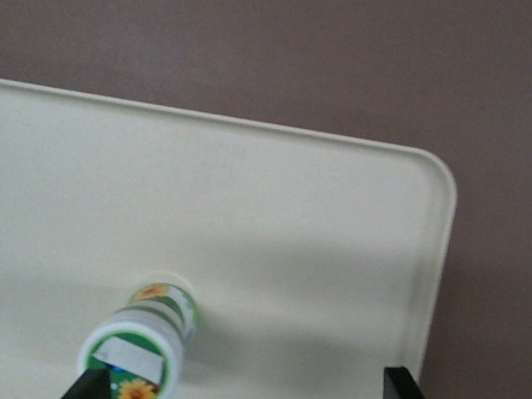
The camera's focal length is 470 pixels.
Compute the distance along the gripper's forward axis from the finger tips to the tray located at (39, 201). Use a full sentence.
Only counting the approach direction, the tray located at (39, 201) is forward of the fingertip plane by 17.0 cm.
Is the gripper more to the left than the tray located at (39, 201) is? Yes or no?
No.
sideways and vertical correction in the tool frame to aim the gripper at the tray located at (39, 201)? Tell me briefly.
It's 15.7 cm left and 3.9 cm up.
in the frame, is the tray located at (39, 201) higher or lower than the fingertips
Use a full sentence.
The tray located at (39, 201) is higher in the frame.
